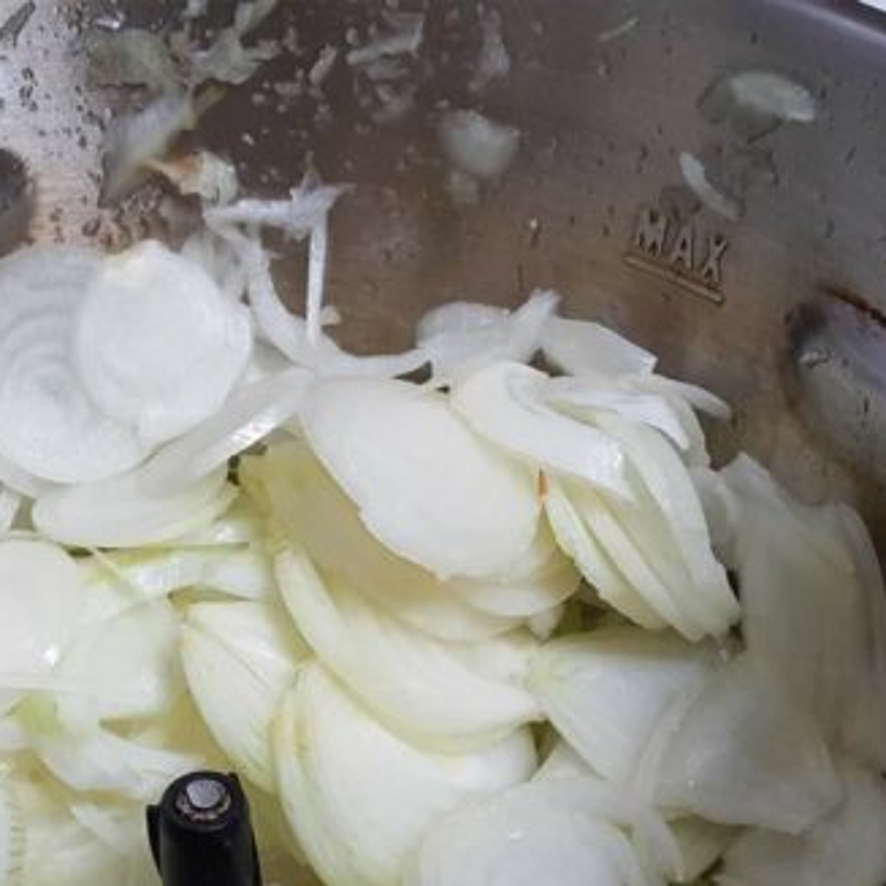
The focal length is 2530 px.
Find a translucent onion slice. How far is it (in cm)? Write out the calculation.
Location: (833, 602)
Edge pixels: (743, 456), (884, 770)
Span in the image = sqrt((884 - 743)**2 + (770 - 456)**2) = 344 px
True span ~ 5.3 cm
Depth = focal length * true span / span in the image = 2530 * 5.3 / 344 = 39.0 cm
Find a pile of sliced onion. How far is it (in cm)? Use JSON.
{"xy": [261, 638], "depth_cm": 40.4}
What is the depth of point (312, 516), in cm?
40.0
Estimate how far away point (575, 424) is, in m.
0.392
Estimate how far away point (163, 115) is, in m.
0.434
